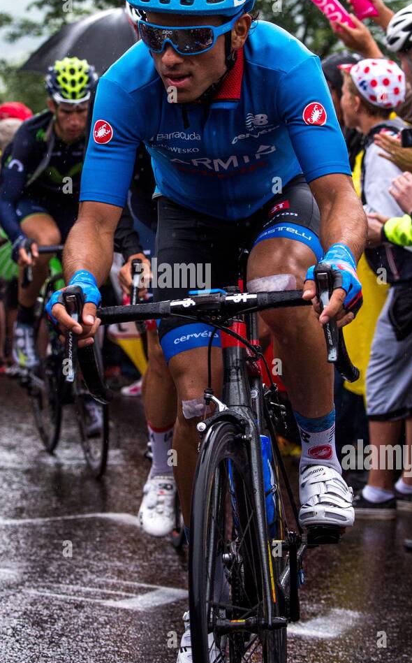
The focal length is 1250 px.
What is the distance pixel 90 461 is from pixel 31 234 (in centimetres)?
158

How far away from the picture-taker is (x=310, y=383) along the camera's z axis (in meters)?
3.92

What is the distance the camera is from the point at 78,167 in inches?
323

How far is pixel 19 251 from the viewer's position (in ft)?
26.6

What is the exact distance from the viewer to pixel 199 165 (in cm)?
401

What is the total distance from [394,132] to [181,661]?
4120mm

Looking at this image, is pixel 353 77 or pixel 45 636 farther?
pixel 353 77

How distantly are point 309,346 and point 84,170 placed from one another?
35.3 inches

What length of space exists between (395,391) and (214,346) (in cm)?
345

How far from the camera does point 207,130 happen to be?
385 centimetres

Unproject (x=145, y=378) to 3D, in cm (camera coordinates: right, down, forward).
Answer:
(-29, 23, 607)

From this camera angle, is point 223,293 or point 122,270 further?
point 122,270

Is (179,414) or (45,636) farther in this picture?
(45,636)

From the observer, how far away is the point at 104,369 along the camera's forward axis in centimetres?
976

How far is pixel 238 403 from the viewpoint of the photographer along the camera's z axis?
11.8 ft

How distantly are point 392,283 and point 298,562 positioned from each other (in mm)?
3542

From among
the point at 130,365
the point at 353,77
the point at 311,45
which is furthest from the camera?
the point at 311,45

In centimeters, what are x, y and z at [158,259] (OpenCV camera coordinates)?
(-16, -24, 423)

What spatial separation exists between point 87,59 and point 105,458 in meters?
5.13

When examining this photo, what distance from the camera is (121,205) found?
3877mm

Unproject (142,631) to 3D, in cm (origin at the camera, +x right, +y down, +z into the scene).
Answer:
(-25, 118, 493)

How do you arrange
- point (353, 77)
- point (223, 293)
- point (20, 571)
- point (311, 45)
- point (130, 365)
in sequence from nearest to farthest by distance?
point (223, 293), point (20, 571), point (353, 77), point (130, 365), point (311, 45)

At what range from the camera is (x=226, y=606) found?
3297mm
